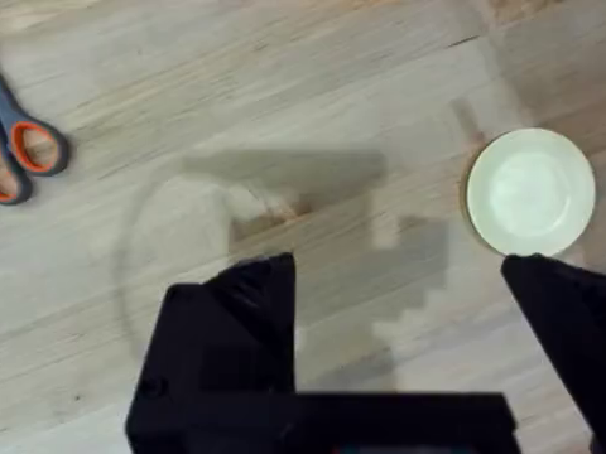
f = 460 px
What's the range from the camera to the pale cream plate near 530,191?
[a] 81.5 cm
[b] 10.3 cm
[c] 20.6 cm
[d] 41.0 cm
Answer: [d] 41.0 cm
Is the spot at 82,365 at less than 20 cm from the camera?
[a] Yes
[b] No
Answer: [b] No
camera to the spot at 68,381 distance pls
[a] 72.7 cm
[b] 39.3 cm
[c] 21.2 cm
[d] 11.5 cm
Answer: [b] 39.3 cm
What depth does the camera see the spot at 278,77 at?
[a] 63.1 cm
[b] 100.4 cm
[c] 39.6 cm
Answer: [c] 39.6 cm
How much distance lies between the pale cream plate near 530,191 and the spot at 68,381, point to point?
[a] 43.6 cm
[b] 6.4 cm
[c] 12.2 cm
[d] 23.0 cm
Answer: [a] 43.6 cm
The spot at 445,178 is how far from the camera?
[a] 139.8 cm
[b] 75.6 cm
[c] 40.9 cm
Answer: [c] 40.9 cm
